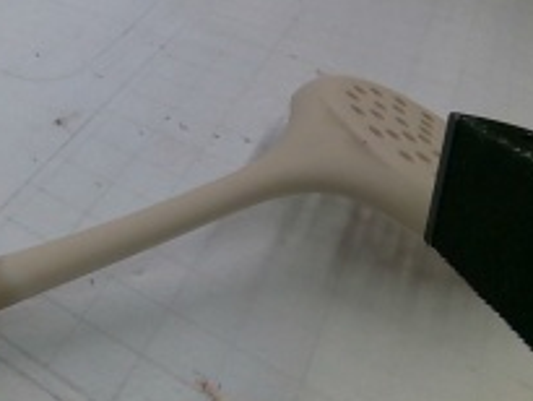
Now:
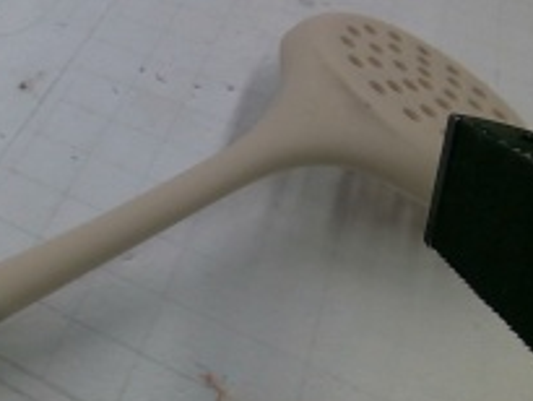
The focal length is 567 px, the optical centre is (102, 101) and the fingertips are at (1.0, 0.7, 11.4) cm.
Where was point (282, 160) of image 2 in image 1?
[284, 185]
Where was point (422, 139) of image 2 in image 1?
[414, 175]
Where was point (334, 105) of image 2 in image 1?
[333, 141]
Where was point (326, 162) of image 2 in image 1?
[324, 190]
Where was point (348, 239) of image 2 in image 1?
[348, 277]
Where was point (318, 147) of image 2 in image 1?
[317, 175]
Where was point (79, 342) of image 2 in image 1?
[85, 339]
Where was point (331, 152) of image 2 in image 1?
[328, 180]
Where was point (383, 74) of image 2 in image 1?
[383, 124]
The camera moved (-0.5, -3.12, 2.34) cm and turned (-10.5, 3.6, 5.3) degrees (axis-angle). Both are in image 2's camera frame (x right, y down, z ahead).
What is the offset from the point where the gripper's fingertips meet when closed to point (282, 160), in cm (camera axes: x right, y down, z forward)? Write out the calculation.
Match in image 1: (284, 185)
Lens distortion: small
Corrected for the turn = (284, 185) rotated by (10.5, -3.6, -5.3) degrees = (246, 65)
Disparity in y = 65 − 160 = -95 px
Pixels from centre = 65 − 101 = -36 px
Depth = (focal length × move down − pixels from centre × move ahead) ÷ disparity = (567 × (-3.12) − (-36) × 2.34) ÷ (-95) = (-1769.04 − (-84.24)) ÷ (-95) = -1684.8 ÷ (-95) = 17.7 cm
Right of the camera = (x − centre x) × depth ÷ focal length = (282 − 102) × 17.7 ÷ 567 = 5.6 cm
Down from the camera = (y − centre y) × depth ÷ focal length = (160 − 101) × 17.7 ÷ 567 = 1.8 cm
From the fingertips = (right, down, depth) − fingertips = (5.6, 1.8, 17.7) − (1.0, 0.7, 11.4) = (4.6, 1.1, 6.3) cm
Between the fingers? no
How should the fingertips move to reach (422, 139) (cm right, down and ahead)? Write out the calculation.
Match in image 1: (414, 175)
Lens distortion: small
Corrected for the turn = (414, 175) rotated by (10.5, -3.6, -5.3) degrees = (369, 44)
Disparity in y = 44 − 139 = -95 px
Pixels from centre = 44 − 101 = -57 px
Depth = (focal length × move down − pixels from centre × move ahead) ÷ disparity = (567 × (-3.12) − (-57) × 2.34) ÷ (-95) = (-1769.04 − (-133.38)) ÷ (-95) = -1635.66 ÷ (-95) = 17.2 cm
Right of the camera = (x − centre x) × depth ÷ focal length = (422 − 102) × 17.2 ÷ 567 = 9.7 cm
Down from the camera = (y − centre y) × depth ÷ focal length = (139 − 101) × 17.2 ÷ 567 = 1.2 cm
From the fingertips = (right, down, depth) − fingertips = (9.7, 1.2, 17.2) − (1.0, 0.7, 11.4) = (8.7, 0.5, 5.8) cm
Between the fingers? no
